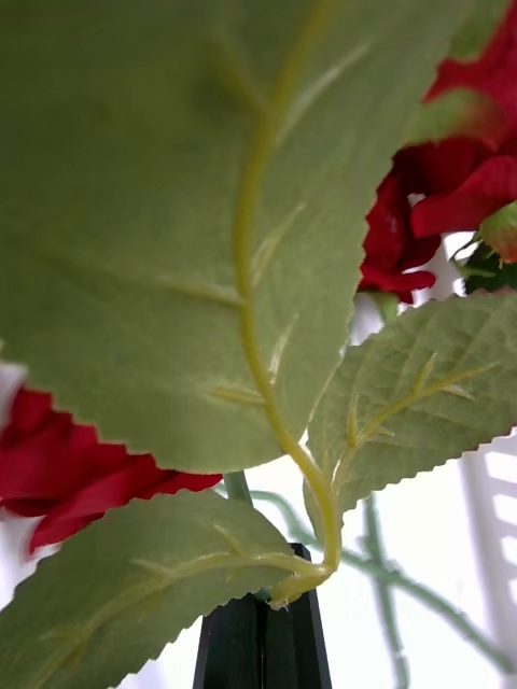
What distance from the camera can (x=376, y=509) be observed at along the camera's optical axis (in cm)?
23.3

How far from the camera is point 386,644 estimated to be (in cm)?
23.1

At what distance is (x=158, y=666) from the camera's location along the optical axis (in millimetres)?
199

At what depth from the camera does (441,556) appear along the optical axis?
243 millimetres

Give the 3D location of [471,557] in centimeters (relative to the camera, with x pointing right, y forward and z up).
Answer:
(12.9, 24.8, -12.5)

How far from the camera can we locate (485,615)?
24.7 cm

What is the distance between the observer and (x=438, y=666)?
23.8cm

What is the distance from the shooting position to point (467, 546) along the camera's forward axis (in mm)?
248

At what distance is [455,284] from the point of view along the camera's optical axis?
23.1 cm

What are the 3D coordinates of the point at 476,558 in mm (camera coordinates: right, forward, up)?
(132, 247, -126)

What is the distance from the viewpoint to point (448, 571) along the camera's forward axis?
9.60 inches

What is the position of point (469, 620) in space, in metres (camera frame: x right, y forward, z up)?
(0.127, 0.245, -0.161)
